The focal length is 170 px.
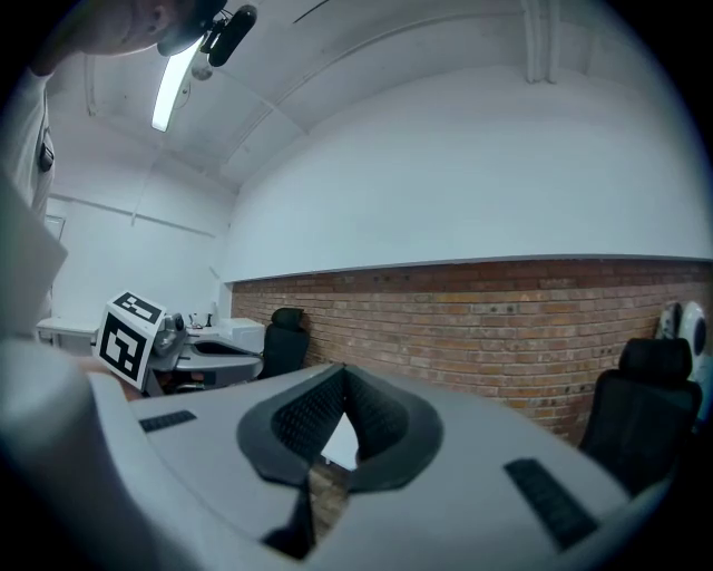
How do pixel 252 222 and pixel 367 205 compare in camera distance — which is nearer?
pixel 367 205

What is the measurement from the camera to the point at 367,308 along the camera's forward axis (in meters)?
1.015

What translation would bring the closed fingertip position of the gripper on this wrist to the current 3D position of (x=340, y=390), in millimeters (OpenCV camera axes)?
(-2, 16, -9)

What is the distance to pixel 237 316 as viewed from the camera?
193.9cm

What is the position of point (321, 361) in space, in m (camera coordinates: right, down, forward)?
(-0.238, 0.560, 1.138)

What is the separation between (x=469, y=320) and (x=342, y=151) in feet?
4.669

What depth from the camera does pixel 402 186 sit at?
831 mm

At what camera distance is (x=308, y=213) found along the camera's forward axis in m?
1.194

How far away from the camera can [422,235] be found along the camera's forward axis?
0.754m

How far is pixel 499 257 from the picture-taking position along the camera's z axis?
1.898 ft

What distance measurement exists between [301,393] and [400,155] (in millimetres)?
1179

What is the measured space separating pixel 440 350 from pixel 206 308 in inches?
106.22

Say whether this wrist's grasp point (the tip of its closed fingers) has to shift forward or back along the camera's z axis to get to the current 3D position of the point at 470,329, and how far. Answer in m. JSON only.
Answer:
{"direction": "forward", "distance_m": 0.602}

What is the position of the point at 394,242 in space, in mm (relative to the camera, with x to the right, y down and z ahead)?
(204, -209, 823)

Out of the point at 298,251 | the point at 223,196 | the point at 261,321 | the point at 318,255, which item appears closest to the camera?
the point at 318,255

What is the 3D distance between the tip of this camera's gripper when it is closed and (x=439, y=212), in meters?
0.839

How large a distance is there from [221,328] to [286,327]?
0.694m

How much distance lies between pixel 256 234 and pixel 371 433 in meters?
1.946

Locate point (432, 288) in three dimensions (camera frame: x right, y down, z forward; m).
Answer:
(0.408, 0.022, 0.832)

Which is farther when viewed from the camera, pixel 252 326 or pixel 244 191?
pixel 244 191

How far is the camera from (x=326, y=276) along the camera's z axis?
1.209 meters

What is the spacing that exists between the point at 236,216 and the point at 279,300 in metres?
1.616

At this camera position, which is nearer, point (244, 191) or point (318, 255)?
point (318, 255)

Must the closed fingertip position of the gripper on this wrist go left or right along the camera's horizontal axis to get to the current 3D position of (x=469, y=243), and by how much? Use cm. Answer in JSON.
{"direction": "right", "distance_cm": 50.9}

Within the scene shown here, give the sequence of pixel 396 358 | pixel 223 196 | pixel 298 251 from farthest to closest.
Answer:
1. pixel 223 196
2. pixel 298 251
3. pixel 396 358

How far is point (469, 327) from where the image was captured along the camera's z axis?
0.714 m

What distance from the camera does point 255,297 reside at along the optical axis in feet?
5.665
